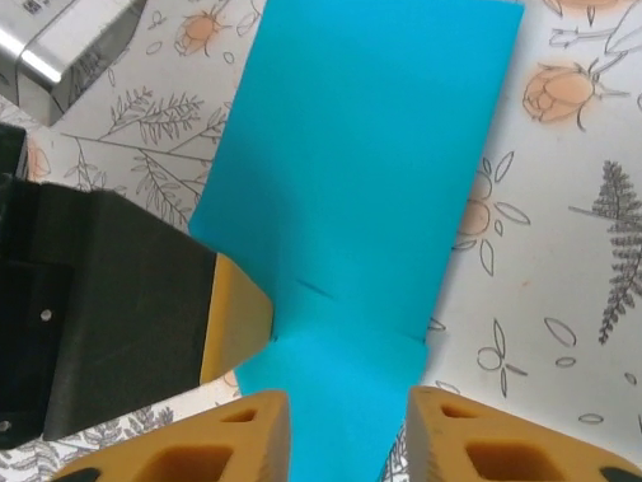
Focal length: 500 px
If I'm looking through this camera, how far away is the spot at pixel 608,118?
It's about 13.5 centimeters away.

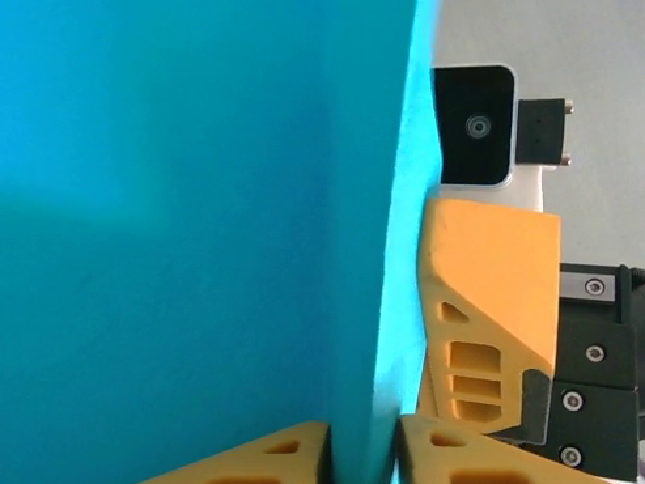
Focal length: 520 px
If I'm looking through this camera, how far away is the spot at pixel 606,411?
It's about 13.6 centimeters away.

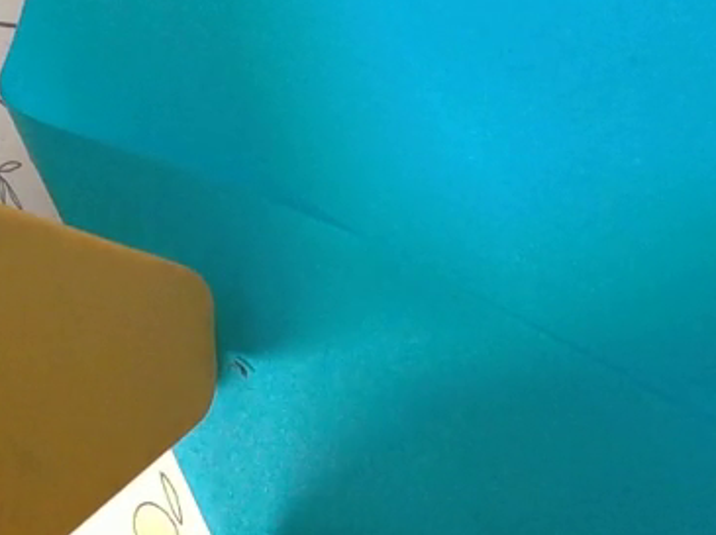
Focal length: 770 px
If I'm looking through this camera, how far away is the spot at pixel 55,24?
It's about 10.1 centimeters away.

